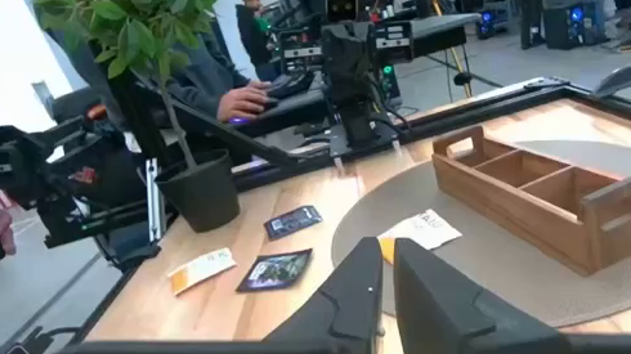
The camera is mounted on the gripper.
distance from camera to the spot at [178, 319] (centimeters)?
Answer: 45.5 centimeters, roughly.
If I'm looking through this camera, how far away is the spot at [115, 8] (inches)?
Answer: About 21.1 inches.
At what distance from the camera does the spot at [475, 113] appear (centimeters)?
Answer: It's about 73.5 centimeters away.
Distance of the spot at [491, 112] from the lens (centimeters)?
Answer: Close to 72.8 centimeters.
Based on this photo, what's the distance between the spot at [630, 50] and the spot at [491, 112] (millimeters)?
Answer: Straight line: 3863 millimeters.
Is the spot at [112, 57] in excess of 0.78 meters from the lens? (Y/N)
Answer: N
